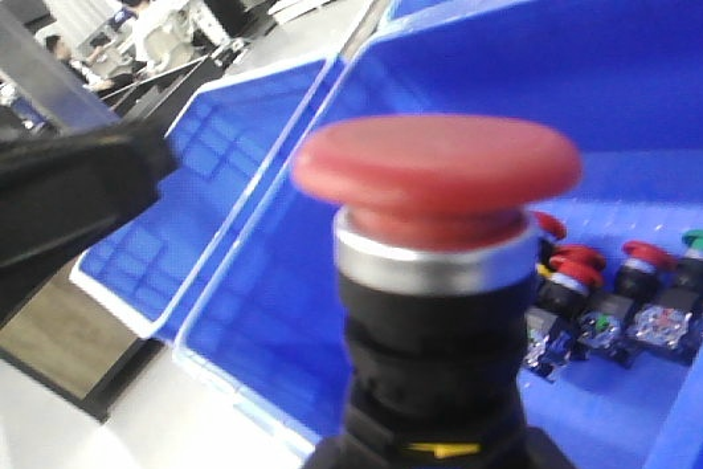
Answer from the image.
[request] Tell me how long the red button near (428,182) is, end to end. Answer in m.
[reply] About 0.035 m.
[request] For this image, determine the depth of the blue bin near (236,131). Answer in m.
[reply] About 0.948 m.
